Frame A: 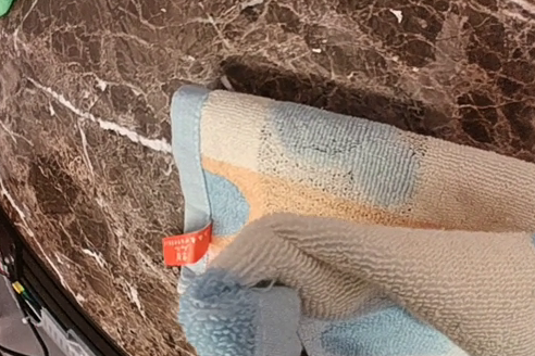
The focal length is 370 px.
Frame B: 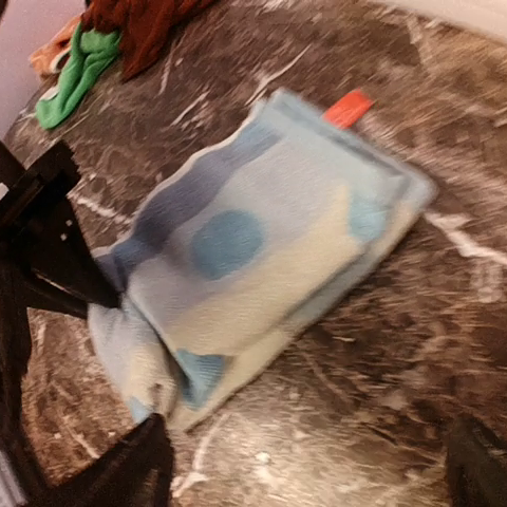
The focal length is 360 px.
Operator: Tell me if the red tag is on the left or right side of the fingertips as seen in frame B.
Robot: Right
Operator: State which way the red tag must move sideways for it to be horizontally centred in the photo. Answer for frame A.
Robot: Right
